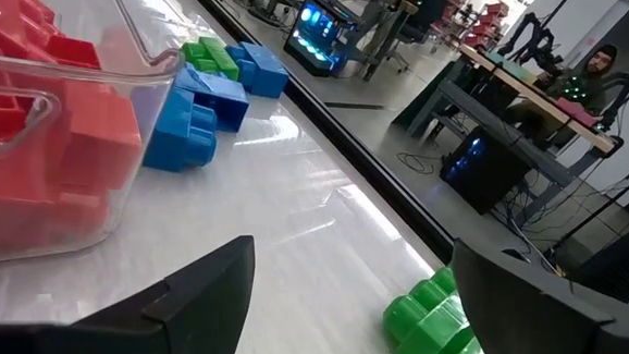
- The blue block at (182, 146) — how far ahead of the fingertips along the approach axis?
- Along where the gripper points, the separation between its tips and the blue block at (182, 146) is 14.2 cm.
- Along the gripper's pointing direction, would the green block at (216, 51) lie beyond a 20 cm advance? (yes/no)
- yes
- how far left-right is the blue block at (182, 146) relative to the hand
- The left/right gap between the gripper fingers and the blue block at (182, 146) measures 10.8 cm left.
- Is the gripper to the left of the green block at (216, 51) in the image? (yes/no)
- no
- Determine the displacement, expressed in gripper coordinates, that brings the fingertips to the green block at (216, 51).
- The TCP reaches the green block at (216, 51) after a tool-frame translation of 12.0 cm left, 6.4 cm up and 28.9 cm forward.
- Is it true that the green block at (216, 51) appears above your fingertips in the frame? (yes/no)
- Yes.
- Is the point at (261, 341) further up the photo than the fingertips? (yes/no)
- No.
